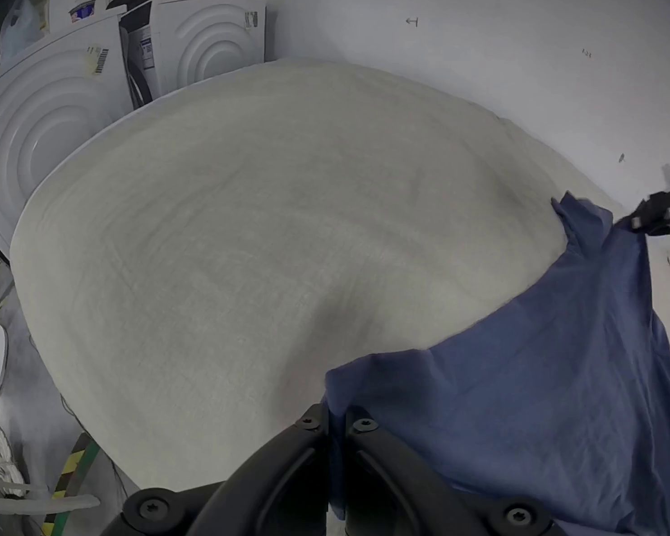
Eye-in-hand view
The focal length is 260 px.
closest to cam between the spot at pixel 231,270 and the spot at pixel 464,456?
Out of the spot at pixel 231,270 and the spot at pixel 464,456, closest to the camera is the spot at pixel 464,456.
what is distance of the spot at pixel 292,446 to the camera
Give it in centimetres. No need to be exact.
The spot at pixel 292,446 lies at roughly 7 cm from the camera.
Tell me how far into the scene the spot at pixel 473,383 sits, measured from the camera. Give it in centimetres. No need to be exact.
The estimated depth of the spot at pixel 473,383 from the camera is 15 cm.
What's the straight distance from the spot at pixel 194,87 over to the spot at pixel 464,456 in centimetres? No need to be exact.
The 3D distance between the spot at pixel 194,87 and the spot at pixel 464,456 comes to 84 cm.
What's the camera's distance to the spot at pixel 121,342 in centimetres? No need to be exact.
The spot at pixel 121,342 appears at a camera distance of 14 cm.
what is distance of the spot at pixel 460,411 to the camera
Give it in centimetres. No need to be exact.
The depth of the spot at pixel 460,411 is 14 cm.
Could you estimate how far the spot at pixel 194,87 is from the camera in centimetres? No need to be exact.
The spot at pixel 194,87 is at a depth of 50 cm.
